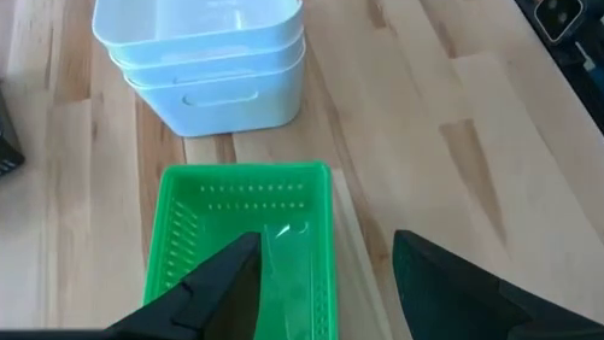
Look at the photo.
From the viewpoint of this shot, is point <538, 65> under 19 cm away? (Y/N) N.
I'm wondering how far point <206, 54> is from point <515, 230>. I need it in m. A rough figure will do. 0.26 m or so.
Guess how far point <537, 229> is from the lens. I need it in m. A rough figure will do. Depth: 0.30 m.
